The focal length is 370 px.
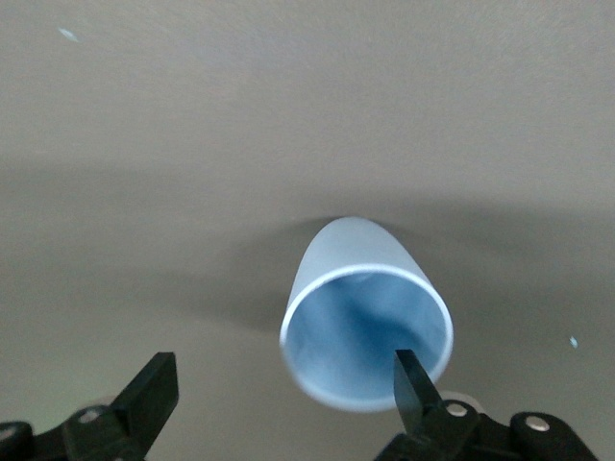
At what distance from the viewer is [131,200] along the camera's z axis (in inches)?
9.93

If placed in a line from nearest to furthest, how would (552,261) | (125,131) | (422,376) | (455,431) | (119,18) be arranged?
(455,431), (422,376), (119,18), (125,131), (552,261)

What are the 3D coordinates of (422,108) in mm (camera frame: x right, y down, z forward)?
(69, -78, 228)

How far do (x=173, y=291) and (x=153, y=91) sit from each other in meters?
0.139

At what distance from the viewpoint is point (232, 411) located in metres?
0.316

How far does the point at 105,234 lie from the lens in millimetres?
261

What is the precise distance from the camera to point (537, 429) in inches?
3.72

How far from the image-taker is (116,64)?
0.730 ft

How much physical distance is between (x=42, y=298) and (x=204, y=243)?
0.449ft

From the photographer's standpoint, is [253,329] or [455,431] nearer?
[455,431]

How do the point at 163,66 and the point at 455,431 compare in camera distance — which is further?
the point at 163,66

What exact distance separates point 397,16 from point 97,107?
18.9 centimetres

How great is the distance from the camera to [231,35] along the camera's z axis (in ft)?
0.707

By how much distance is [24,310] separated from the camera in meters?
0.285

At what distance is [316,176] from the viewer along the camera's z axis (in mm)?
244

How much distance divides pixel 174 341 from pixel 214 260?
0.080 metres

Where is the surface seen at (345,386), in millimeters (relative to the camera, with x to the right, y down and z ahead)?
(17, 74, 181)
